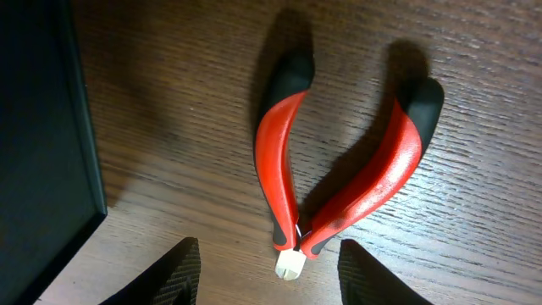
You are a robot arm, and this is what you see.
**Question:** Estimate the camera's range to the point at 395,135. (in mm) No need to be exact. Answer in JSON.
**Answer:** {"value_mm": 79}

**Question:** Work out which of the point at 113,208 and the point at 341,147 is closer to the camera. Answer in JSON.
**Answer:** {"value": "point at 341,147"}

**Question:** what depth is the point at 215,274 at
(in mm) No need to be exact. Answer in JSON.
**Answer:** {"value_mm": 163}

